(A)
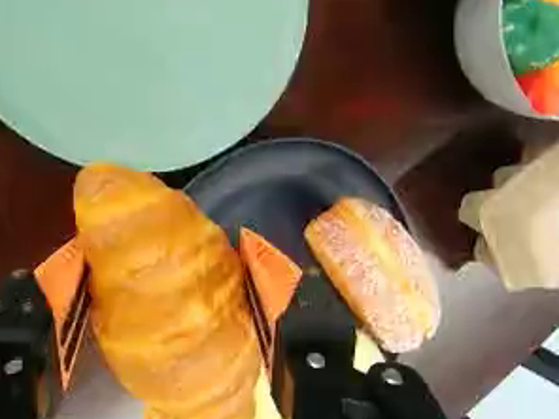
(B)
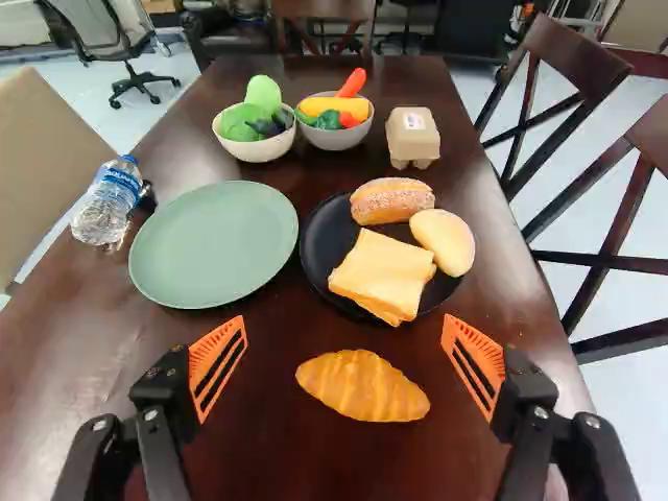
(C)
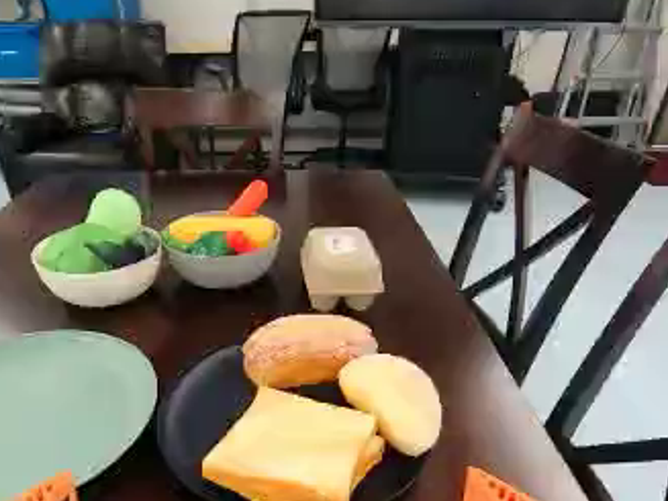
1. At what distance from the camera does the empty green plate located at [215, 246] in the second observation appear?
39 cm.
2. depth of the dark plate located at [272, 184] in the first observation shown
36 cm.
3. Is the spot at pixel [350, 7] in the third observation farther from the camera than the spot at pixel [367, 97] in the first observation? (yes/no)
Yes.
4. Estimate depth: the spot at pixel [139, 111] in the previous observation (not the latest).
203 cm.
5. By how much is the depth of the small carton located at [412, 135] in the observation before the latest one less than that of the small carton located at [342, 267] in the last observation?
15 cm.
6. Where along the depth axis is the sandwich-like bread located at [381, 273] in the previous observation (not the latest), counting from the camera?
32 cm.
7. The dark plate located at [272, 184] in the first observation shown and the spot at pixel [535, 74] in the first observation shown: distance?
23 cm.
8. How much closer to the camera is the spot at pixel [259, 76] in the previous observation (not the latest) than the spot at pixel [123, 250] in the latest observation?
10 cm.
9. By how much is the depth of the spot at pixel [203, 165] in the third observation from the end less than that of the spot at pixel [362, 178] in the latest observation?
84 cm.
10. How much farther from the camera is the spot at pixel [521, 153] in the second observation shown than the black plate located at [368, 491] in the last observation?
132 cm.
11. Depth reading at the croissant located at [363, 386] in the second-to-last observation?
25 cm.
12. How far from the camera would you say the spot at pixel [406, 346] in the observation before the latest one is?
31 cm.
